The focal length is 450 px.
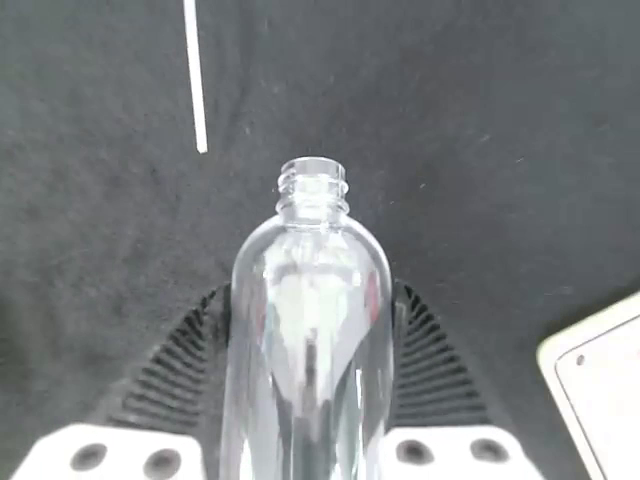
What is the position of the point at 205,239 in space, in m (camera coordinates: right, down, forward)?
(-0.043, 0.001, 0.179)

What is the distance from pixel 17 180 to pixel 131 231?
4.9cm

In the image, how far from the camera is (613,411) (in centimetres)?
18.2

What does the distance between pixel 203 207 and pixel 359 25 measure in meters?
0.09

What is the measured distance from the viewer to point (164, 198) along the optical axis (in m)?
0.18

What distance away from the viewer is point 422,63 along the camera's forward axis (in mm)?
175

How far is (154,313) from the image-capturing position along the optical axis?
181 mm

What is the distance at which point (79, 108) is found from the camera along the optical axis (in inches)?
6.96

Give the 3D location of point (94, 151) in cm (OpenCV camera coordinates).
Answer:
(-8.6, -3.3, 17.8)

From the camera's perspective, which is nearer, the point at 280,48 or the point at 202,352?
the point at 202,352

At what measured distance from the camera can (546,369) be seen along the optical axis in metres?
0.18

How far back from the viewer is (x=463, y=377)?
0.306 ft

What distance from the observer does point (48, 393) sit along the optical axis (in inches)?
7.19

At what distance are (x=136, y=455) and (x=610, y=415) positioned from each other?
0.612 feet

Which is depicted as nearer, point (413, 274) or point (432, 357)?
point (432, 357)

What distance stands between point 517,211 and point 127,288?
0.16 m

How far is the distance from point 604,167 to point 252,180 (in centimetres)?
13.7

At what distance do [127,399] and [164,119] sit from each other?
0.12 meters

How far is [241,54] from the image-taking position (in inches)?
6.88

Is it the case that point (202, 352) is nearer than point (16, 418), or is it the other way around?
point (202, 352)

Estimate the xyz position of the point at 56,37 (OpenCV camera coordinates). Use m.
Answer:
(-0.100, -0.077, 0.175)
